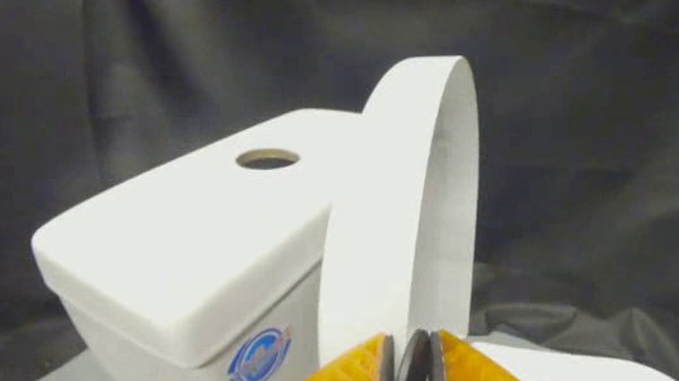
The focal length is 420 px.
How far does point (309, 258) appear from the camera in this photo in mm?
224

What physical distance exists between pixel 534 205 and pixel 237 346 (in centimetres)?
85.5

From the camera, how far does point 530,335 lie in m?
0.990

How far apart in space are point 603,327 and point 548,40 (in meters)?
0.874

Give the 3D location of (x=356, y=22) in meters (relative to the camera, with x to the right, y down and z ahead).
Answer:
(0.022, -0.393, 0.787)

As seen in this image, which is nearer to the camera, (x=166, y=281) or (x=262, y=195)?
(x=166, y=281)

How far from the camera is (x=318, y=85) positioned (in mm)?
878

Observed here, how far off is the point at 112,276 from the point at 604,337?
1.166 meters

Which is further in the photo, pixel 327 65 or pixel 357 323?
pixel 327 65

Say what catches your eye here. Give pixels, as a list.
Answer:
- blue sticker (259, 357)
- toilet lid (406, 207)

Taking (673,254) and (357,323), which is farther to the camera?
(673,254)

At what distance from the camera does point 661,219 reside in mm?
751

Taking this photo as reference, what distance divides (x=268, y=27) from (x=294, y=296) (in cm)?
79.2

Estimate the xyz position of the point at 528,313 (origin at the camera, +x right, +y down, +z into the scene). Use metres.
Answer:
(0.499, 0.394, 0.999)

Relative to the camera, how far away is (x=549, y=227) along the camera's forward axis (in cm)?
88.6

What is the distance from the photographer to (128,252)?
181 millimetres

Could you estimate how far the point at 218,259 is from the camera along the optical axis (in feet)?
0.595

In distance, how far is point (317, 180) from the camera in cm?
27.0
